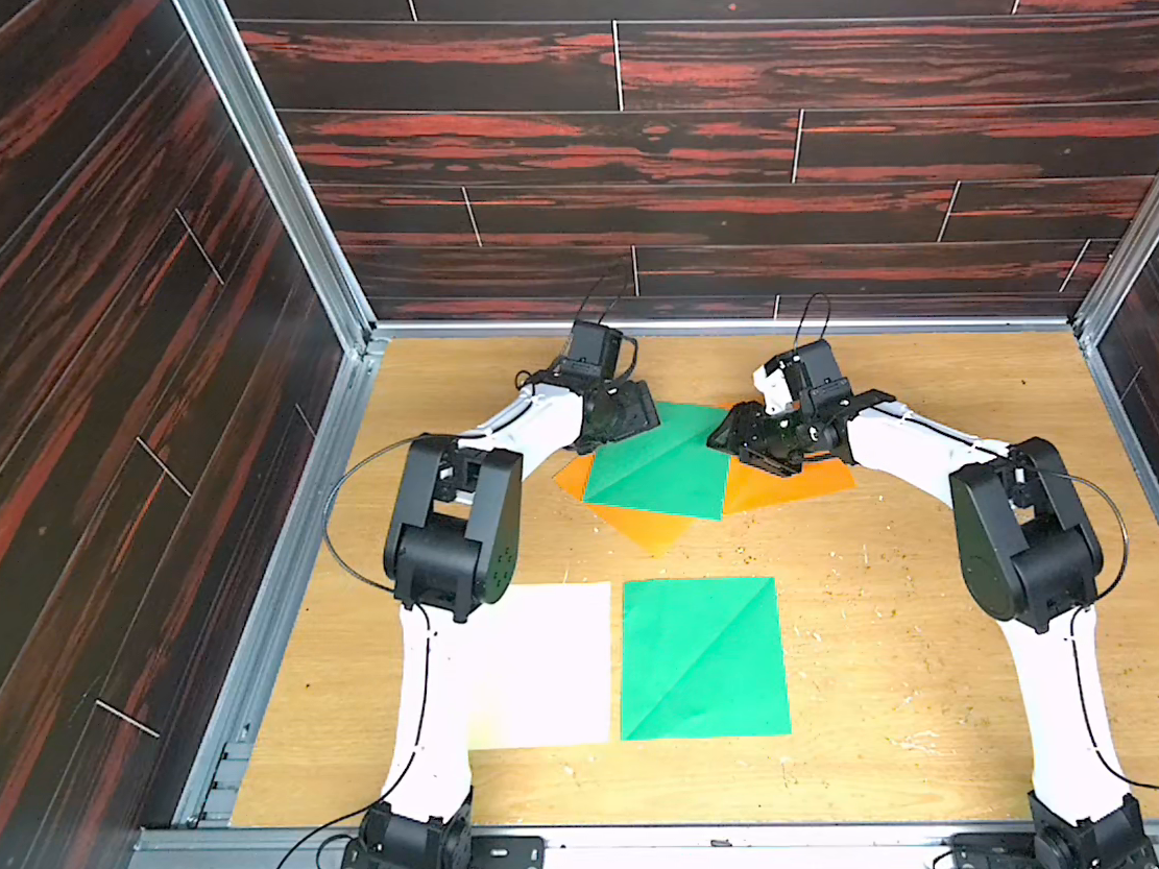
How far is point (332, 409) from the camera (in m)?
1.19
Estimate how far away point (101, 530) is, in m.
0.73
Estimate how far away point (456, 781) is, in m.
0.67
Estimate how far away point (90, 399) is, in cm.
71.2
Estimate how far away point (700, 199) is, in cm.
105.7
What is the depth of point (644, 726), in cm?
84.5
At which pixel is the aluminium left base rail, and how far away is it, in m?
(211, 798), 0.822 m
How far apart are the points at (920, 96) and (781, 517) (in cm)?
55.8
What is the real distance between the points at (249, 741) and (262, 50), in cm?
79.7
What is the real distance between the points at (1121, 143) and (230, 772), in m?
1.32
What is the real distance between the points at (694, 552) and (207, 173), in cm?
73.5
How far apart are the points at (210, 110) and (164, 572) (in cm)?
54.0
